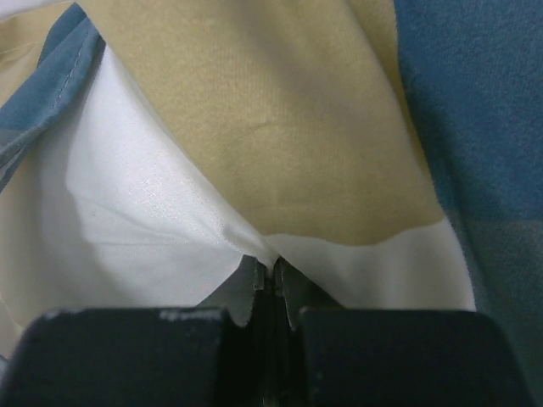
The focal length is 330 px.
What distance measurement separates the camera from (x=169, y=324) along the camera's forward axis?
0.033 metres

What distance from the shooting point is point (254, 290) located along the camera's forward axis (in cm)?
9.1

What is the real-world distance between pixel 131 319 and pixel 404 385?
1.06 inches

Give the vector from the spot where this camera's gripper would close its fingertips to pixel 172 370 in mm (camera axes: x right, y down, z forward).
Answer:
(-8, -4, -119)

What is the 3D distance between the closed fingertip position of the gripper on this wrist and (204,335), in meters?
0.117

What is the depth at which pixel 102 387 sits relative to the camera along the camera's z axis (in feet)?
0.097

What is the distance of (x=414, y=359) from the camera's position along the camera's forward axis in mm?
31

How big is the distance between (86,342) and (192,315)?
0.010 meters

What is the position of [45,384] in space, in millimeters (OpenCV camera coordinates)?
(-21, 16, 30)

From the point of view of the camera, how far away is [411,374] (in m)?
0.030

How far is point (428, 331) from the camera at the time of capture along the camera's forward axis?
0.033 metres

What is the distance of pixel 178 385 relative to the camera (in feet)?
0.097

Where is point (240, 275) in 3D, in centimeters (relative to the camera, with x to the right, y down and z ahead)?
(-1.1, 2.1, 10.2)

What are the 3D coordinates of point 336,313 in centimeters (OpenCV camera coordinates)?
(0.6, 1.1, 3.4)

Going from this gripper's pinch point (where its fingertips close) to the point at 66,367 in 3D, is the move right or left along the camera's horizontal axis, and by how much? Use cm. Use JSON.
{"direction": "left", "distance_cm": 1.8}

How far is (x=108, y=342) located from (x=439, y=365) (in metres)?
0.031

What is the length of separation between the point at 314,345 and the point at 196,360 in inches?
0.44

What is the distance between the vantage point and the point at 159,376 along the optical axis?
0.098 ft

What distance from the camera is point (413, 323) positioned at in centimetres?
3.3
